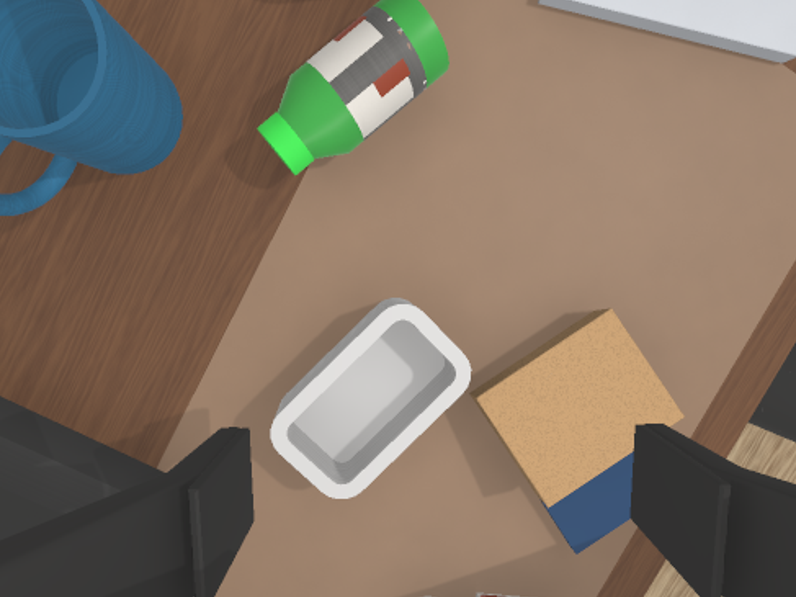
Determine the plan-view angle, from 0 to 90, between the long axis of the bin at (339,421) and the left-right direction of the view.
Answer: ~44 degrees
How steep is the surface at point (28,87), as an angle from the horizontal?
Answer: ~90 degrees
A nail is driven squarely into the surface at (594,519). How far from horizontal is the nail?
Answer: ~90 degrees
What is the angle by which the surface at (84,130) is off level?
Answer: ~90 degrees
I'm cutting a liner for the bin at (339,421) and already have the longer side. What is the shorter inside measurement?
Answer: ~0.047 meters
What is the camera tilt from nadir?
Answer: ~8 degrees
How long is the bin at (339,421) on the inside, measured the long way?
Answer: ~0.092 meters
